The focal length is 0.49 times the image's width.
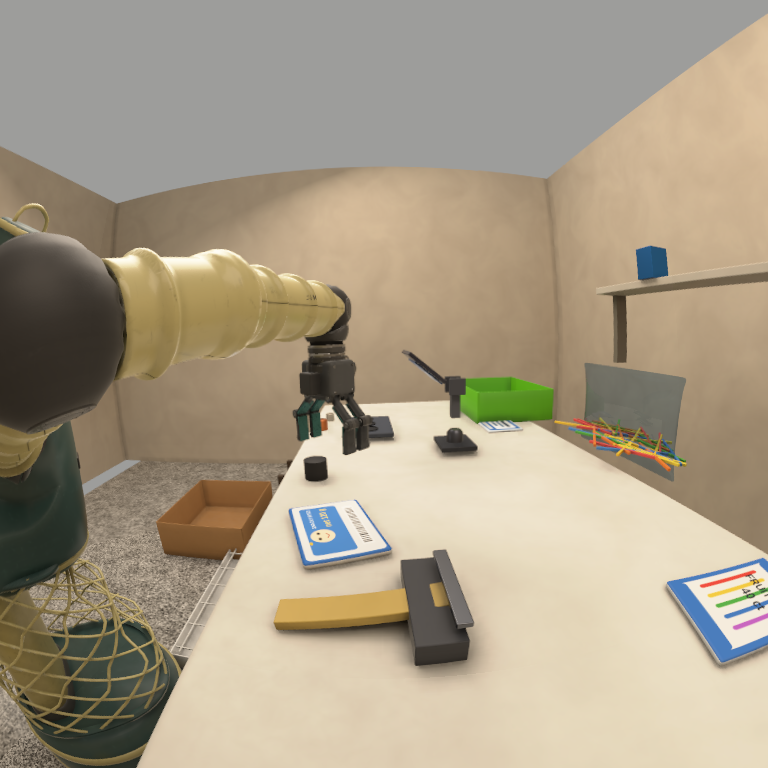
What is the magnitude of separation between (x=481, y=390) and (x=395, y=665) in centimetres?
167.5

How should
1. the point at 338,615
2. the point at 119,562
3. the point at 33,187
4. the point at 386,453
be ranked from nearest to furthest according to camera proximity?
the point at 338,615 < the point at 386,453 < the point at 119,562 < the point at 33,187

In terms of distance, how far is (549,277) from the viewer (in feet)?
10.21

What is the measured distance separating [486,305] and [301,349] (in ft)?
5.33

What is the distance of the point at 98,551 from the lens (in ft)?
5.00

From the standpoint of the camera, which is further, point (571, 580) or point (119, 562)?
point (119, 562)

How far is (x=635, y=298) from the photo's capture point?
2043 millimetres

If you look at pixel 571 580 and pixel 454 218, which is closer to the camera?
pixel 571 580

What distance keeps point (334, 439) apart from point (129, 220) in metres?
3.29

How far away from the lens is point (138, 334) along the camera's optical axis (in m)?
0.19

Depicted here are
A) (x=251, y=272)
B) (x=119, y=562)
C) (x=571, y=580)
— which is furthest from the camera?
(x=119, y=562)

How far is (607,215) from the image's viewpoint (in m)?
2.20

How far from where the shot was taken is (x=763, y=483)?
1.04m

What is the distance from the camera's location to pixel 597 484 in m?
0.78

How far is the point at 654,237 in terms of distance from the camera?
1.76m

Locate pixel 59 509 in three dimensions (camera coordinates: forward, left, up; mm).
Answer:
(529, 658, -254)

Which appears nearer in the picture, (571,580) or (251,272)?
(251,272)

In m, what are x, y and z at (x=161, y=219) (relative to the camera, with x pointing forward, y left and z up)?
(2.857, 2.086, 1.542)

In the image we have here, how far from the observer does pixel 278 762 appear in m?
0.20

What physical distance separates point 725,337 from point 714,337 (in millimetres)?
79

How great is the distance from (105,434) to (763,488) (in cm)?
469.0

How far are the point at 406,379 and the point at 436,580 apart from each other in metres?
2.73

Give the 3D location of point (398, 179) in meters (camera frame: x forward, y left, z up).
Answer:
(2.941, -0.126, 1.783)
